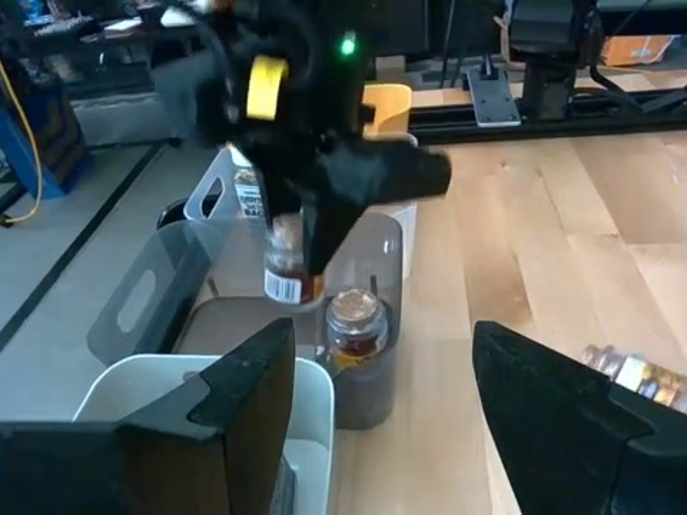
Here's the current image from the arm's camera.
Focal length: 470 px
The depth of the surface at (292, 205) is 12.3 inches.
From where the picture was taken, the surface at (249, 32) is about 8.4 inches away.
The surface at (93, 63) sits 129.9 inches from the camera.
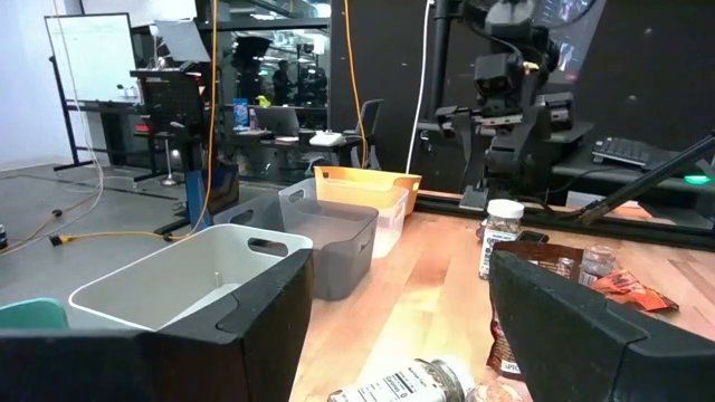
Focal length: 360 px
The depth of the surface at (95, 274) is 82.9 inches.
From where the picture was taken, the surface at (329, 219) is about 21.9 inches away.
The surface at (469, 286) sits 19.0 inches from the camera.
